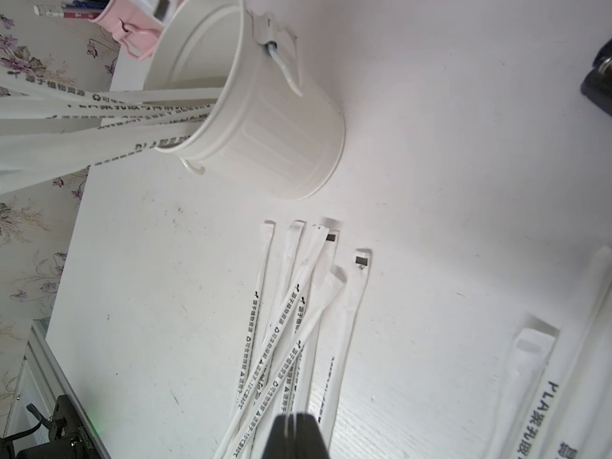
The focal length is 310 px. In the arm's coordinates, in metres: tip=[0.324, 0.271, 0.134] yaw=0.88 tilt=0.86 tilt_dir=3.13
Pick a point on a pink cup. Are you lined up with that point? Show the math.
Pink cup: pixel (130, 25)
Where the gripper would land if lowered straight down: (410, 370)
Error right in the image ~ -0.208 m
Error up in the image ~ 0.272 m
Image right, in the arm's axes = (cos(yaw), sin(yaw)) = (cos(0.88), sin(0.88)) = (0.637, 0.771)
Image up, in the arm's axes = (-sin(yaw), cos(yaw)) = (-0.771, 0.637)
Move = error right * image right + error up * image up = -0.208 * (0.637, 0.771) + 0.272 * (-0.771, 0.637) = (-0.342, 0.013) m
New position = tip + move = (0.324, 0.271) + (-0.342, 0.013) = (-0.018, 0.284) m
Length of the move = sqrt((-0.342)**2 + 0.013**2) = 0.342 m
Lined up (within 0.02 m)? 0.342 >= 0.02, so no
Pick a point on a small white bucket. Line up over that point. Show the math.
Small white bucket: pixel (270, 134)
Where the gripper would land if lowered straight down: (410, 370)
Error right in the image ~ -0.054 m
Error up in the image ~ 0.131 m
Image right, in the arm's axes = (cos(yaw), sin(yaw)) = (cos(0.88), sin(0.88)) = (0.637, 0.771)
Image up, in the arm's axes = (-sin(yaw), cos(yaw)) = (-0.771, 0.637)
Move = error right * image right + error up * image up = -0.054 * (0.637, 0.771) + 0.131 * (-0.771, 0.637) = (-0.135, 0.042) m
New position = tip + move = (0.324, 0.271) + (-0.135, 0.042) = (0.189, 0.313) m
Length of the move = sqrt((-0.135)**2 + 0.042**2) = 0.141 m
Already lined up (within 0.02 m)? 0.141 >= 0.02, so no
